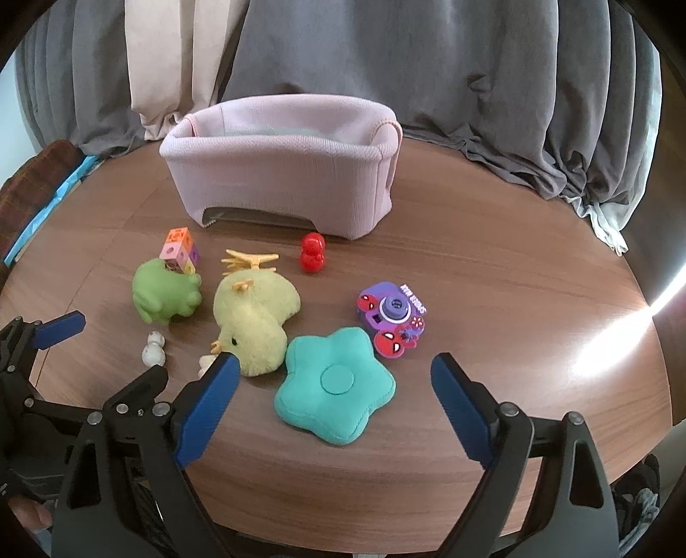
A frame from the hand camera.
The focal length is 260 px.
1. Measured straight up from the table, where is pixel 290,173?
Approximately 3.2 inches.
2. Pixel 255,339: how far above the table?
Approximately 1.5 inches.
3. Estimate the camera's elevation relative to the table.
Approximately 7.3 inches.
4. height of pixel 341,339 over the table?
Approximately 1.0 inches.
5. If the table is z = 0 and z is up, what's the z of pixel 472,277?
Approximately 0.0 inches.
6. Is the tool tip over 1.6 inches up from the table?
Yep.
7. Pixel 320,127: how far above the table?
Approximately 3.0 inches.
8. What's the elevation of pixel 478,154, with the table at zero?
Approximately 0.6 inches.
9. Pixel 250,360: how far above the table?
Approximately 1.3 inches.
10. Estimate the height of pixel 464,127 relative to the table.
Approximately 1.9 inches.
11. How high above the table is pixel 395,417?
Approximately 0.0 inches.
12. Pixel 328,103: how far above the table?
Approximately 4.3 inches.
